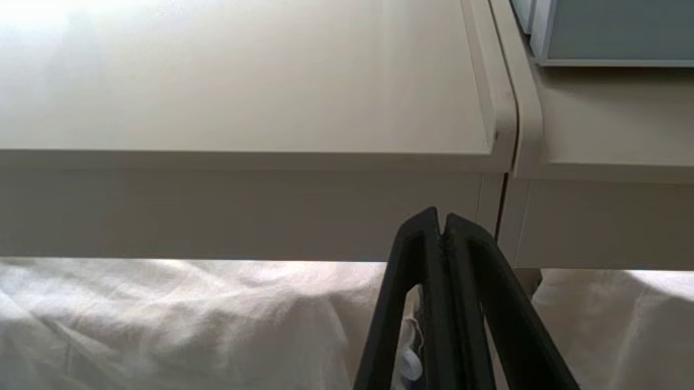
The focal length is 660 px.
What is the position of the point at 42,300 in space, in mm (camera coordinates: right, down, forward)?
(-349, 123, 772)

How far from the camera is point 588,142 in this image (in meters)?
0.437

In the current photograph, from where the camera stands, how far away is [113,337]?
0.741m

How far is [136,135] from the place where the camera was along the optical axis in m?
0.447

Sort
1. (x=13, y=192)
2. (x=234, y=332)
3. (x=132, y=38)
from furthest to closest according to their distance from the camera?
1. (x=234, y=332)
2. (x=132, y=38)
3. (x=13, y=192)

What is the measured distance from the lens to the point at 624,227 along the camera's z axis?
450 mm

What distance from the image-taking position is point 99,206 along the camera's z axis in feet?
1.518

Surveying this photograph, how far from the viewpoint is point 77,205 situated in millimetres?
464

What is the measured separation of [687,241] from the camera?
45.5cm

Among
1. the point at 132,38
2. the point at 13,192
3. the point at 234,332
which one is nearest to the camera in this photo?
the point at 13,192

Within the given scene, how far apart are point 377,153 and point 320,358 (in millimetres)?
357

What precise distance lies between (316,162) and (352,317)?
12.75 inches

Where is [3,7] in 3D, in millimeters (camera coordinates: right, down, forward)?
(-304, -164, 623)

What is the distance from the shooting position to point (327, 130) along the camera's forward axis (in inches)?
17.63

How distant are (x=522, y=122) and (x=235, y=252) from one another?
8.70 inches

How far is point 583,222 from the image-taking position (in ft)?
1.479

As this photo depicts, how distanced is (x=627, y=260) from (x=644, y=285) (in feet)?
0.803

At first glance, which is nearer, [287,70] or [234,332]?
[287,70]

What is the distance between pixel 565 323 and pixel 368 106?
0.447 metres

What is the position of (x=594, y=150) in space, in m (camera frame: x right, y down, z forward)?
(0.161, -0.029, 0.429)

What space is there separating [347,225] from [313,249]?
0.115 ft

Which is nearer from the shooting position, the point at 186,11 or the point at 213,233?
the point at 213,233
